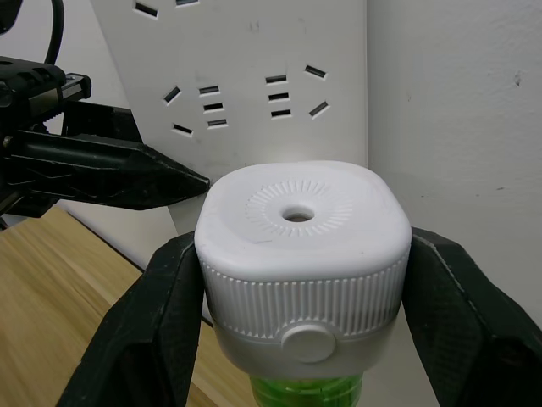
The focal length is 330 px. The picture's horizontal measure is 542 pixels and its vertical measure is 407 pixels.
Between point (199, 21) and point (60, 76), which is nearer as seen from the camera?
point (199, 21)

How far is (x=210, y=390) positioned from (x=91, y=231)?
1.112 ft

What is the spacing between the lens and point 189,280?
77 millimetres

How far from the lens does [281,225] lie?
8.3 cm

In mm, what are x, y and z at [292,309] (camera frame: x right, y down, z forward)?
(4, 24, 73)

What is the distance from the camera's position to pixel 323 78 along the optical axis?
11.5cm

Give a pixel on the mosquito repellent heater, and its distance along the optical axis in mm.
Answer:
[303, 254], 71 mm

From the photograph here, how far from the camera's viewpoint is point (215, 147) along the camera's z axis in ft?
0.425

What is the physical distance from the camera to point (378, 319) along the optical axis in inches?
3.06

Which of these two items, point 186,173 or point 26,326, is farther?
point 26,326

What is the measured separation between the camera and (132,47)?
108mm

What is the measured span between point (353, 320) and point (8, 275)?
0.547 m

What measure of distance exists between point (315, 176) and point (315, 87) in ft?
0.111

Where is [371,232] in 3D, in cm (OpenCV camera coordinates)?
(2.3, 0.7, 7.8)

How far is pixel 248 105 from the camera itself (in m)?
0.119

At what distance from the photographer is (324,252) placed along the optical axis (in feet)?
0.235

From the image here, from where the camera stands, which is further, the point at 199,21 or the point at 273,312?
the point at 199,21

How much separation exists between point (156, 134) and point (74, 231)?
18.79 inches
